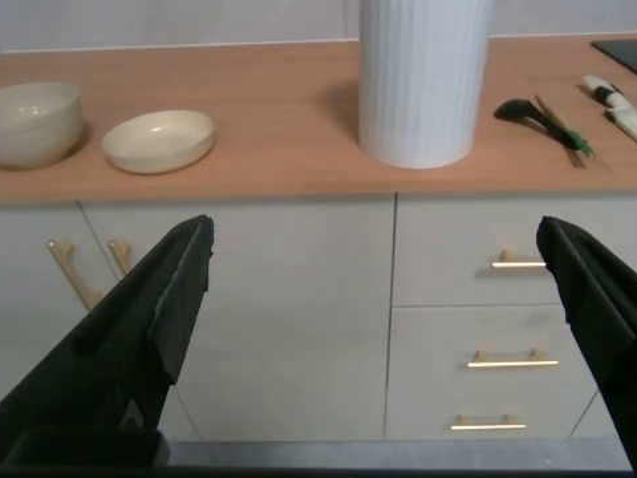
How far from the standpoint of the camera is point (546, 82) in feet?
2.038

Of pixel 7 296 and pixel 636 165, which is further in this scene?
pixel 7 296

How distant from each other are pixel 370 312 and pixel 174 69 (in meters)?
0.524

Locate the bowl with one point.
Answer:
(13, 122)

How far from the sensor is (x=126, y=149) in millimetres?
514

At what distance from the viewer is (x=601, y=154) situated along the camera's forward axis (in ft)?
1.512

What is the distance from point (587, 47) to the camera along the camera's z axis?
749mm

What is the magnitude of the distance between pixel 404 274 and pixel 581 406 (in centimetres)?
49.0

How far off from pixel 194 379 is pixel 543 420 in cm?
63.2

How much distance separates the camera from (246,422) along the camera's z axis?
2.718 ft

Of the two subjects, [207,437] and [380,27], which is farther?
[207,437]

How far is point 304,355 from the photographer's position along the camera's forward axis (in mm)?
671

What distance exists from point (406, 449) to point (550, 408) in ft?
1.021

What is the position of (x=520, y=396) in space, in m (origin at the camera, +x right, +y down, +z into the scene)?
(0.347, 0.270, 0.728)

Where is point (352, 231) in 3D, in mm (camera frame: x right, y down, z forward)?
(40, -9, 504)

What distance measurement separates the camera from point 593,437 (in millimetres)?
874

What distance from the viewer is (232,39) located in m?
0.876

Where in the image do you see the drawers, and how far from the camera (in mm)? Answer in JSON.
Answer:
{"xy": [506, 319], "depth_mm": 596}
